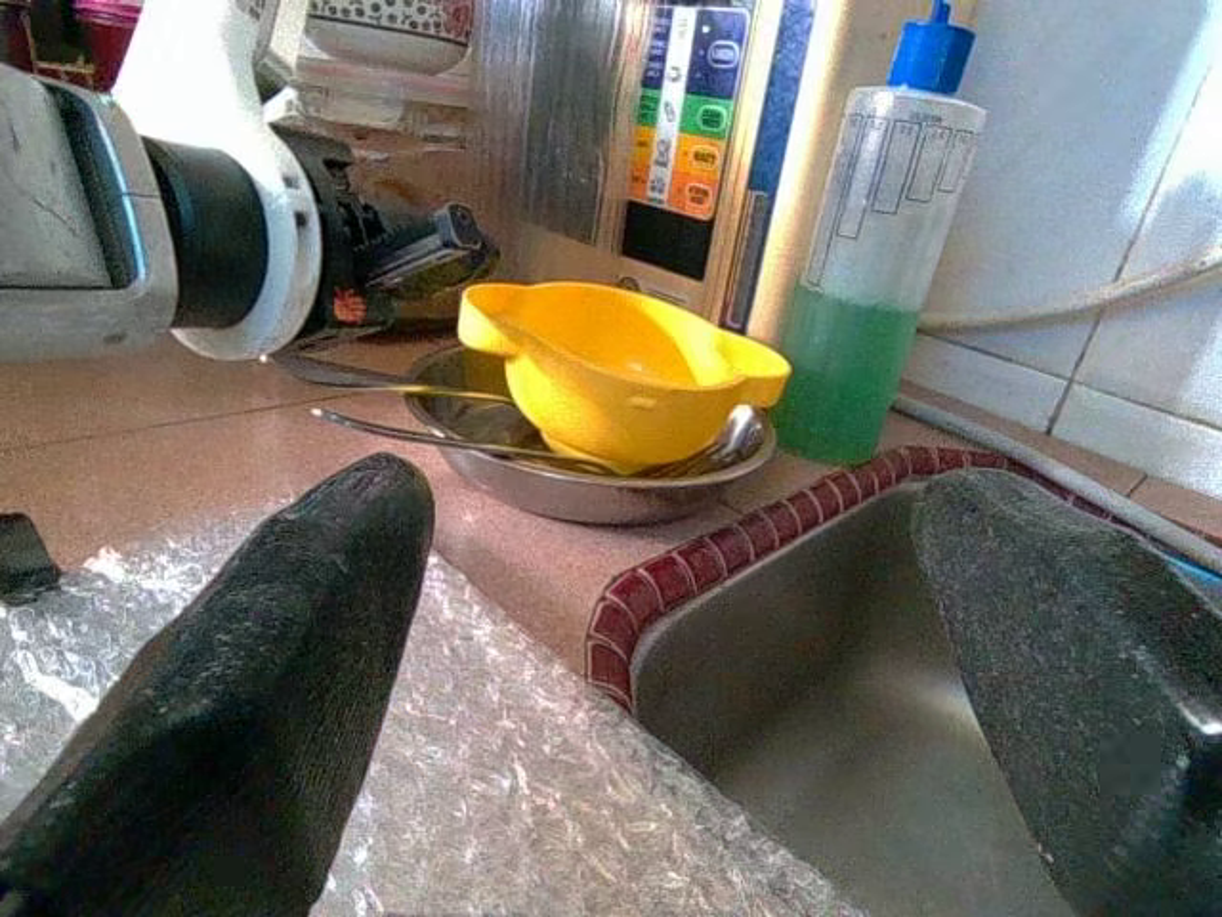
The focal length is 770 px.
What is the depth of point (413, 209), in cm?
42.5
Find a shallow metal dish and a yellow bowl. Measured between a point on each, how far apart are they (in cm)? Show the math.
Shallow metal dish: at (545, 491), depth ~ 29.1 cm
Yellow bowl: at (625, 381), depth ~ 28.9 cm
Gap in the image plane ~ 5.1 cm
Depth gap = 29.1 - 28.9 = 0.2 cm
Straight-line distance = sqrt(gap in the image plane**2 + depth gap**2) = sqrt(5.1**2 + 0.2**2) = 5.1 cm
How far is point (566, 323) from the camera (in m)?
0.36
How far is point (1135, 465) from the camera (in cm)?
45.9
